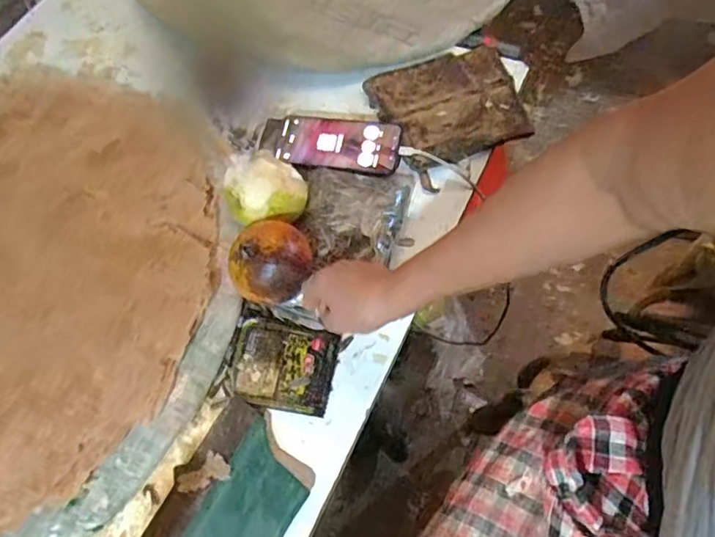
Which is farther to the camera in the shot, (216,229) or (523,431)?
(216,229)

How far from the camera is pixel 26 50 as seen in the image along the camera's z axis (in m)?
0.879

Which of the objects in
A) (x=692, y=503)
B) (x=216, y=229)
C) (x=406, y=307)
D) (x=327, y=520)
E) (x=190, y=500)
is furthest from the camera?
(x=327, y=520)

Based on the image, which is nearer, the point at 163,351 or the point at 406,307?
the point at 406,307

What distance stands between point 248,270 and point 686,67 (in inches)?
63.32

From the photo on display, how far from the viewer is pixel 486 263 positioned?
42.7cm

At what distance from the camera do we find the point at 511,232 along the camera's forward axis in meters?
0.404

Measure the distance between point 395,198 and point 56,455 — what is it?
1.477ft

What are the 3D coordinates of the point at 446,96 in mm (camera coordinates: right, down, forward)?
(119, -230, 756)

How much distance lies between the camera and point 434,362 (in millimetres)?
1272

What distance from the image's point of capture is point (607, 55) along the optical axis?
5.170ft

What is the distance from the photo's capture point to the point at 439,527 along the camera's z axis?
15.95 inches

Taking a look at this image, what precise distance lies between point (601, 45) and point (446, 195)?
1151 mm

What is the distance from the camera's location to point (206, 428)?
23.01 inches

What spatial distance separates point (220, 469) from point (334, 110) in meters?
0.481

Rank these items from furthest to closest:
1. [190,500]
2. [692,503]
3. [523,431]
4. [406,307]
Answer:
[190,500], [406,307], [523,431], [692,503]

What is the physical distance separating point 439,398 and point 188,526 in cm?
80.1

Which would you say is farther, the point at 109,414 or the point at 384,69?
the point at 384,69

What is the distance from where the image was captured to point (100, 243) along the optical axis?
0.680m

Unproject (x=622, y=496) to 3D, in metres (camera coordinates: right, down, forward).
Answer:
(0.156, 0.134, 0.331)

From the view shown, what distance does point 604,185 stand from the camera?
36.2 centimetres

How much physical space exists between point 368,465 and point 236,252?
0.740 meters

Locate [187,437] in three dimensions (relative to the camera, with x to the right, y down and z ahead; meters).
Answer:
(-0.175, 0.175, 0.583)
